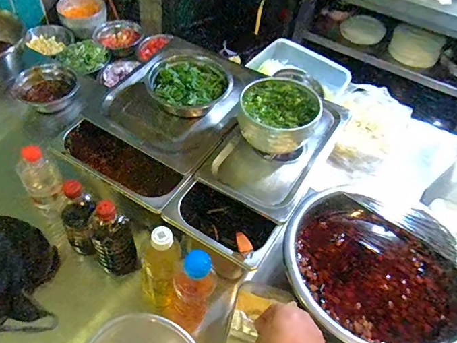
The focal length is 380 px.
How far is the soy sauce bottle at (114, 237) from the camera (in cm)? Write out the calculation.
Endpoints: (103, 199), (122, 276)
Actual span ≈ 13.4 cm
Apparent span = √((122 - 103)² + (276 - 199)²) = 79 px
Depth = focal length · actual span / apparent span = 380 · 13.4 / 79 = 64.5 cm
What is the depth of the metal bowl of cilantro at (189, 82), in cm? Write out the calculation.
Endpoints: (146, 83), (233, 83)
Actual span ≈ 17.3 cm
Apparent span = 233 - 146 = 87 px
Depth = focal length · actual span / apparent span = 380 · 17.3 / 87 = 75.6 cm
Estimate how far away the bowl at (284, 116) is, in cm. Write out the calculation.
Endpoints: (237, 116), (321, 116)
Actual span ≈ 15.4 cm
Apparent span = 321 - 237 = 84 px
Depth = focal length · actual span / apparent span = 380 · 15.4 / 84 = 69.7 cm
